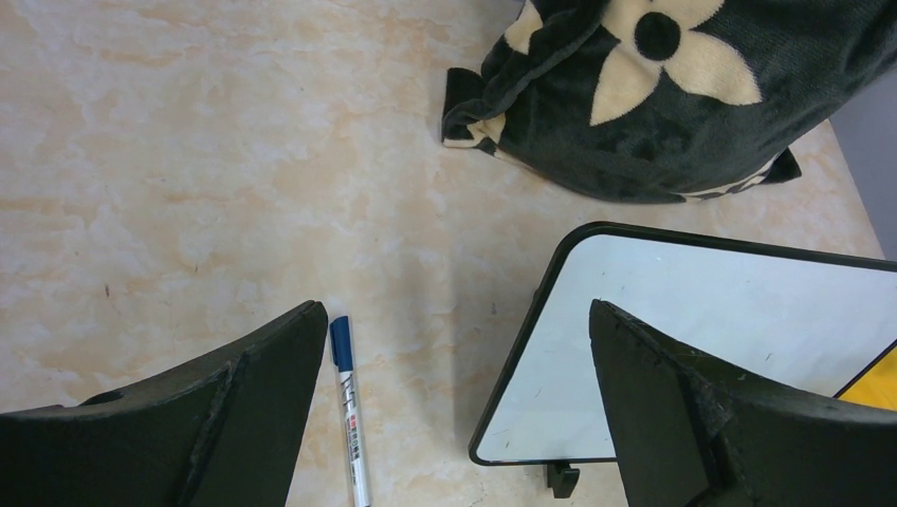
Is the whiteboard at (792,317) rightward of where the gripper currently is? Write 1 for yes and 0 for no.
1
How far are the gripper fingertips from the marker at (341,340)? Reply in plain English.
The gap between the jaw tips and the marker at (341,340) is about 21.8 cm.
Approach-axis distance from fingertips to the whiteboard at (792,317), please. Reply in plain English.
The fingertips would draw level with the whiteboard at (792,317) after a forward move of 8.2 cm.
